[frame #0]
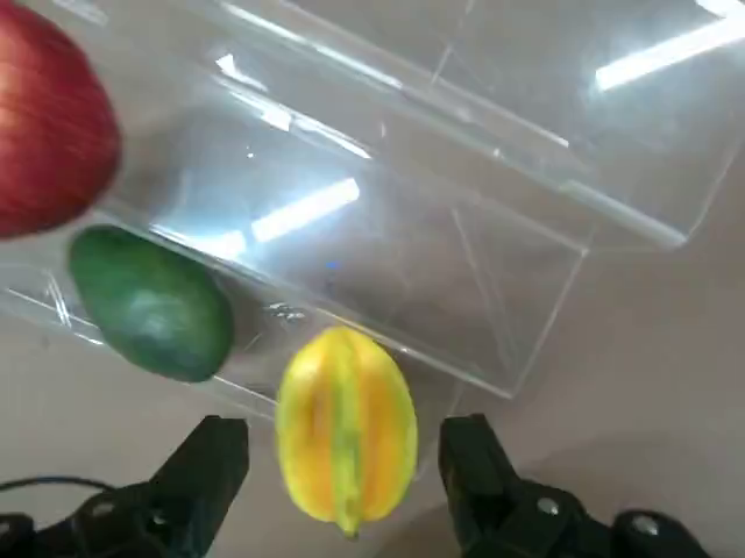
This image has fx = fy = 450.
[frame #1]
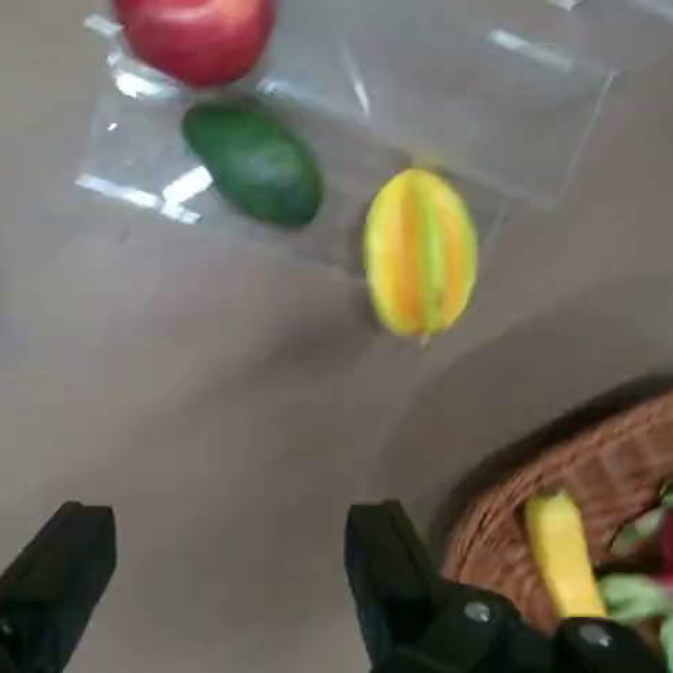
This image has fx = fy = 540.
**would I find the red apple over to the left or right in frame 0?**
left

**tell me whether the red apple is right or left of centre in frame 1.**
left

